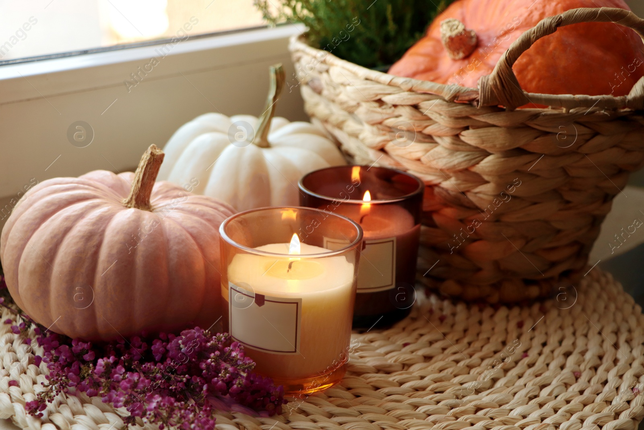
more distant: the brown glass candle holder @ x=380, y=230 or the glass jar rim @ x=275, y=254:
the brown glass candle holder
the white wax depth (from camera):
18.1in
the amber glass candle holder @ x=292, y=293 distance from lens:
17.9in
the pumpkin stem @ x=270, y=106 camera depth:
24.2in
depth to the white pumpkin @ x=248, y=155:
23.7in
